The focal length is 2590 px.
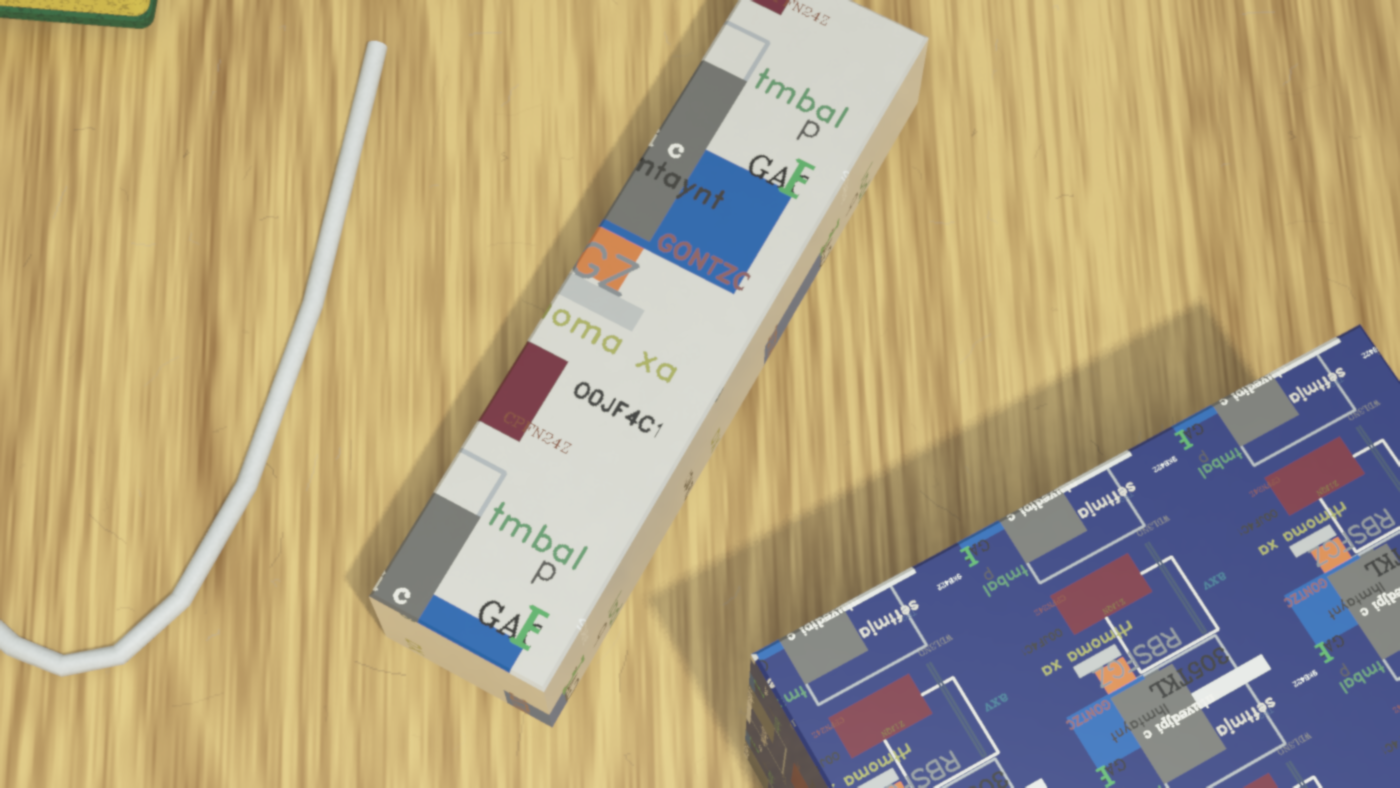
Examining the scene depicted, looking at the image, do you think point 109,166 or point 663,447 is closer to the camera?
point 663,447

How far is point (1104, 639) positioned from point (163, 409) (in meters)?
0.244

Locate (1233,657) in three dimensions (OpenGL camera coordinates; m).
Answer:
(0.106, -0.052, -0.514)

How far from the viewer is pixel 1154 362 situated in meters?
0.633

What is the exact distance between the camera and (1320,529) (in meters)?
0.523

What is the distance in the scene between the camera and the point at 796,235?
0.606 metres

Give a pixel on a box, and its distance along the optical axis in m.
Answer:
(649,349), 0.596 m

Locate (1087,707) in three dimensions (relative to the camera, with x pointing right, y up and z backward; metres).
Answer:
(0.076, -0.062, -0.510)

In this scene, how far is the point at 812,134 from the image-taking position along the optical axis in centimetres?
61.5

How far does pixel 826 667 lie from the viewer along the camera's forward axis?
51.3 cm

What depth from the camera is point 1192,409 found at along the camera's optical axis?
629 mm

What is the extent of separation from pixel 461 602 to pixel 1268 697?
0.178m

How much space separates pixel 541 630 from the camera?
1.879 feet

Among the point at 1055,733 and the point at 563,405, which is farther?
the point at 563,405

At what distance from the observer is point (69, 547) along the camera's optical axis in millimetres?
617

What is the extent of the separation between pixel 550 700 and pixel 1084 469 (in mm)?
142

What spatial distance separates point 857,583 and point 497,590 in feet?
0.297

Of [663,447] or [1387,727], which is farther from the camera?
[663,447]
